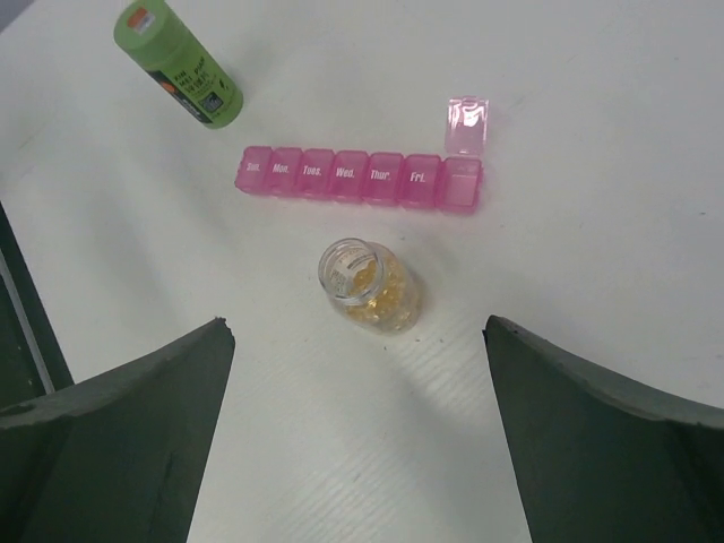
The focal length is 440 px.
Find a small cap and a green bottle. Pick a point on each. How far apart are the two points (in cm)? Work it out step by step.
Small cap: pixel (466, 132), depth ~ 31.0 cm
Green bottle: pixel (149, 31), depth ~ 32.5 cm
Gap across the image ~ 24.5 cm
Depth gap = 32.5 - 31.0 = 1.5 cm
Distance = sqrt(gap across the image**2 + depth gap**2) = sqrt(24.5**2 + 1.5**2) = 24.5 cm
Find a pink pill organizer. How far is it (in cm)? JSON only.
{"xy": [415, 181], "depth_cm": 31.9}
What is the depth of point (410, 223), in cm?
33.6
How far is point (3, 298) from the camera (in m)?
0.440
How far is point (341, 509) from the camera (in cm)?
29.2
